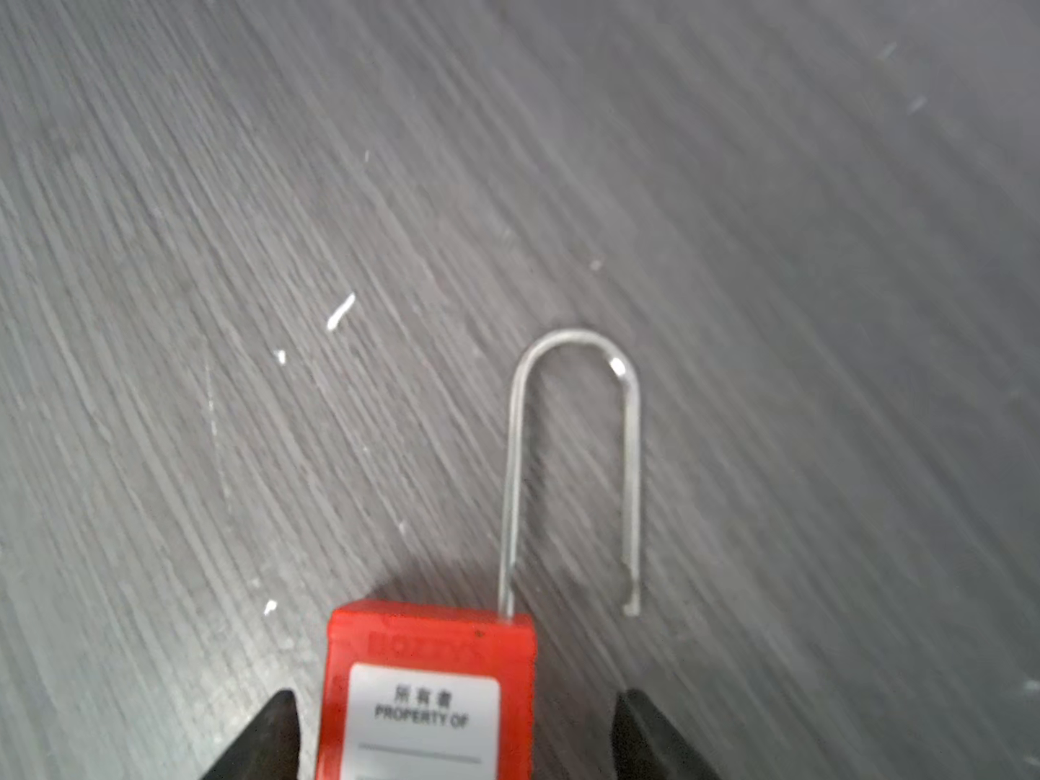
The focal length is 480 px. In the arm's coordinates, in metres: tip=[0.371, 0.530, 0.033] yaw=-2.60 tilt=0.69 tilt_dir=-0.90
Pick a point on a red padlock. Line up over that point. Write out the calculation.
Red padlock: pixel (422, 779)
Going straight down, the gripper lands at: (455, 713)
Offset right in the picture ≈ -0.006 m
Offset up in the picture ≈ -0.009 m
Picture right, in the arm's axes = (cos(yaw), sin(yaw)) = (cos(-2.60), sin(-2.60)) = (-0.857, -0.516)
Picture up, in the arm's axes = (-sin(yaw), cos(yaw)) = (0.516, -0.857)
Move = offset right * picture right + offset up * picture up = -0.006 * (-0.857, -0.516) + (-0.009) * (0.516, -0.857) = (0.000, 0.011) m
Goal = tip + move = (0.371, 0.530) + (0.000, 0.011) = (0.371, 0.541) m
Length of the move = sqrt(0.000^2 + 0.011^2) = 0.011 m
Lined up before moving (within 0.02 m)? 0.011 < 0.02, so yes
